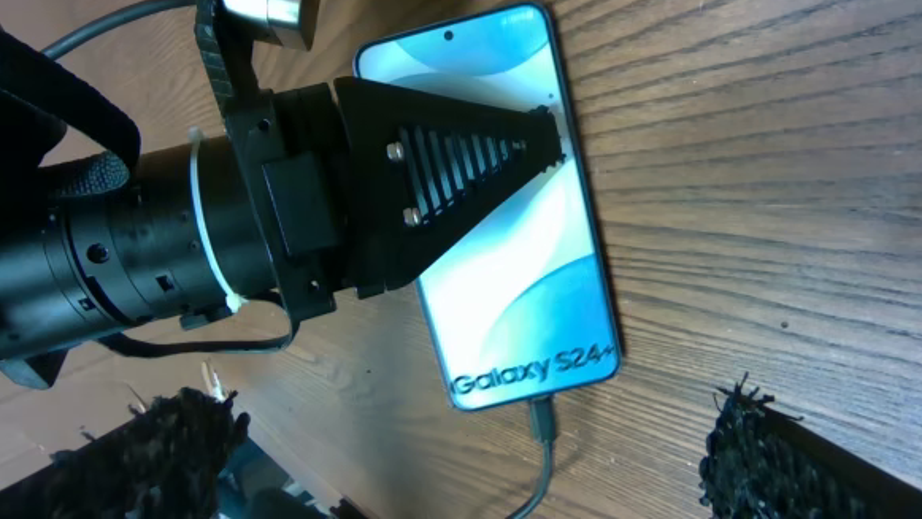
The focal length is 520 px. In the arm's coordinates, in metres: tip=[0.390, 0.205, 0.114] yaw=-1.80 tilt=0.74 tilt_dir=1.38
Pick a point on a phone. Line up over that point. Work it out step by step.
Phone: at (513, 289)
Spot straight below the gripper: (720, 218)
Offset right in the image ≈ -0.064 m
Offset up in the image ≈ -0.042 m
Image right, in the arm's axes = (cos(yaw), sin(yaw)) = (cos(-1.80), sin(-1.80)) = (-0.227, -0.974)
Image up, in the arm's axes = (-sin(yaw), cos(yaw)) = (0.974, -0.227)
Move = offset right × image right + offset up × image up = -0.064 × (-0.227, -0.974) + (-0.042) × (0.974, -0.227) = (-0.026, 0.072) m
Target = tip + move = (0.390, 0.205) + (-0.026, 0.072) = (0.364, 0.277) m
Distance to move = √((-0.026)² + 0.072²) = 0.077 m
Already lined up (within 0.02 m)? 0.077 ≥ 0.02, so no
